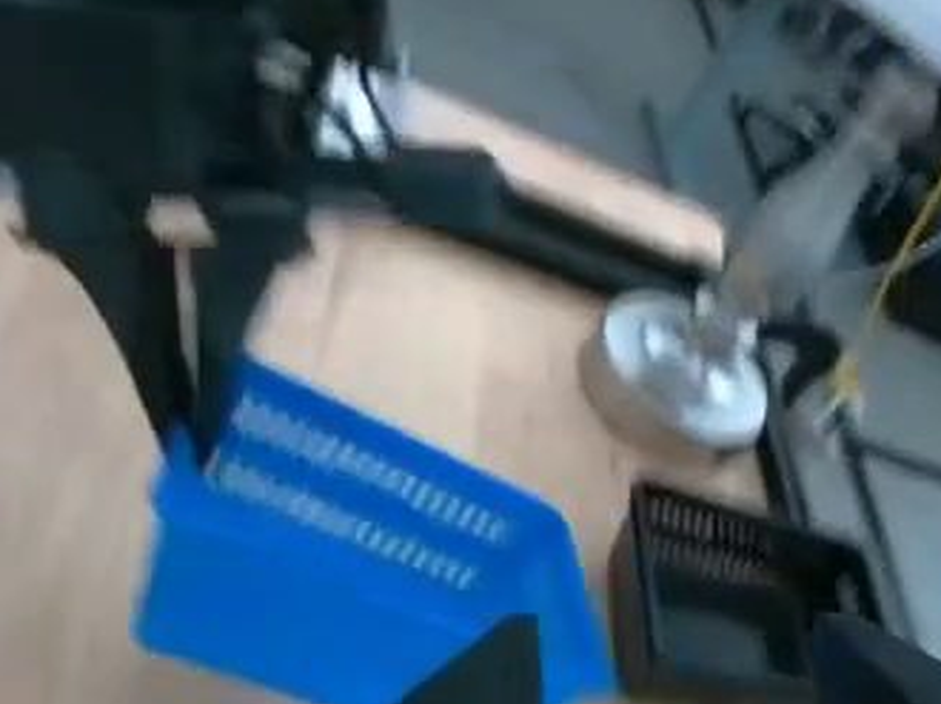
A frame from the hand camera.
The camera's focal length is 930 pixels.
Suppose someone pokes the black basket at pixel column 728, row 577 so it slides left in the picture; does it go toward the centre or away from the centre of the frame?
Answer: toward the centre
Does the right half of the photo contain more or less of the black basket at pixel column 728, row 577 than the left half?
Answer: more
